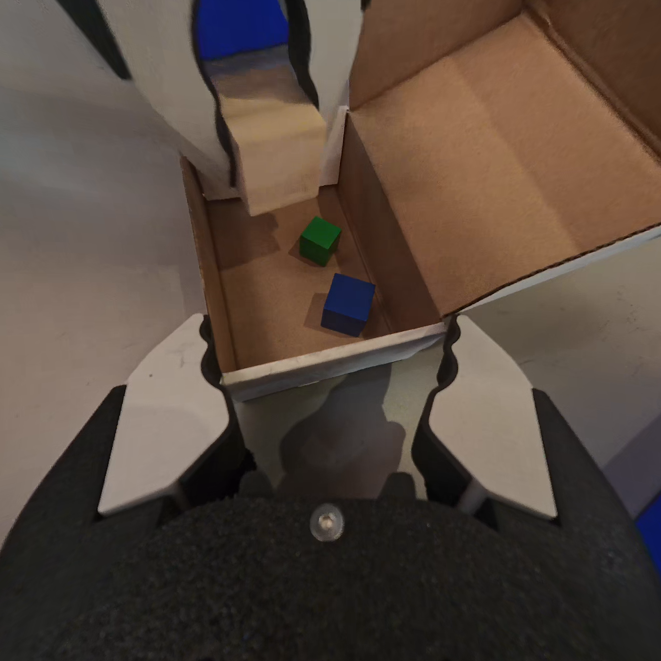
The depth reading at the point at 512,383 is eight centimetres.
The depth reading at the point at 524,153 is thirteen centimetres.
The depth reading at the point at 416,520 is five centimetres.
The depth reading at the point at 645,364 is twenty centimetres.
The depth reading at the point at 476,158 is fourteen centimetres.
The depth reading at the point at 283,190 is fourteen centimetres.
